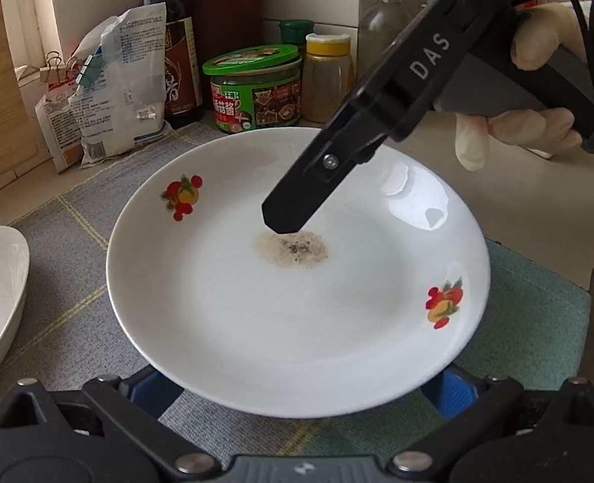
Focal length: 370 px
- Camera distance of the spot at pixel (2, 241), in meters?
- 0.218 meters
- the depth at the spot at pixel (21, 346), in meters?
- 0.179 meters
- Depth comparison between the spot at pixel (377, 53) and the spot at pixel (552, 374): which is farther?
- The spot at pixel (377, 53)
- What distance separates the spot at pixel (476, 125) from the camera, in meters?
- 0.161 meters
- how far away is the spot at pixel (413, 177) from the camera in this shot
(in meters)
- 0.188 meters
